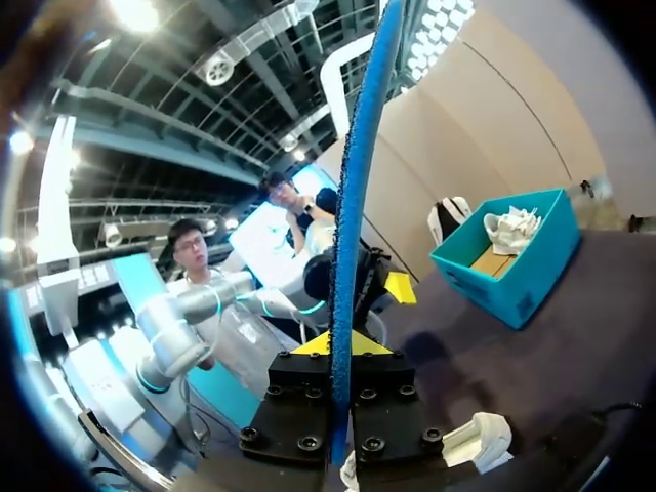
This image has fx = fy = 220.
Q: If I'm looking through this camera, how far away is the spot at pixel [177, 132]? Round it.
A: 2.9 m
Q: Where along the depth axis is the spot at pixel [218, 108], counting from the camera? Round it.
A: 3.2 m
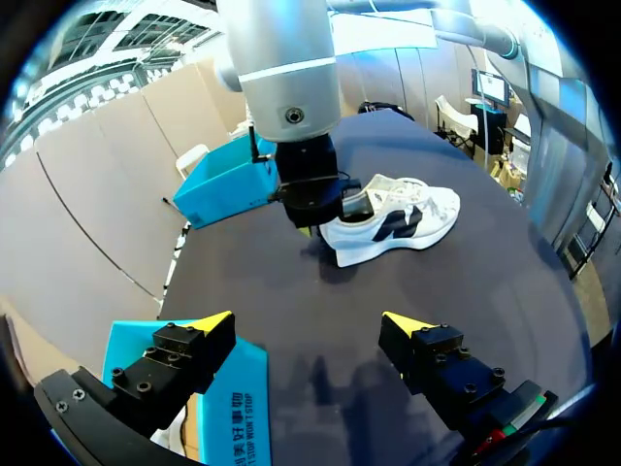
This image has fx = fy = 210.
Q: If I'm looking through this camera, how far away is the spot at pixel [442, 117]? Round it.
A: 1.5 m
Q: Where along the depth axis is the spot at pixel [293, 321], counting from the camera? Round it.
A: 0.3 m
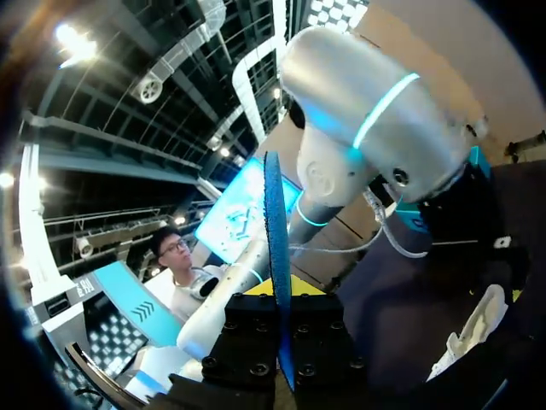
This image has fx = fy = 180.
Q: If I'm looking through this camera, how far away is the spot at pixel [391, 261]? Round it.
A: 0.7 m
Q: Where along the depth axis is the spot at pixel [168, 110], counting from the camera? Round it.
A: 4.9 m
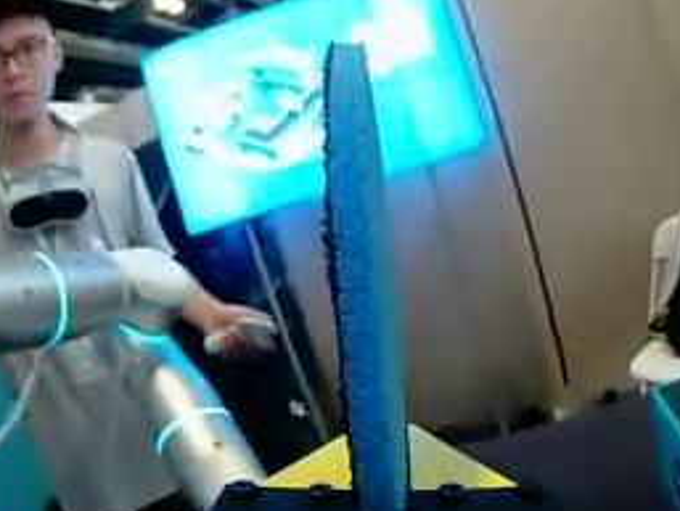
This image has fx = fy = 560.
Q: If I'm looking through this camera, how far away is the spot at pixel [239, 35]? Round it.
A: 1.7 m
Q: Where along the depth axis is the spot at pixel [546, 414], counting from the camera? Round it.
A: 2.0 m
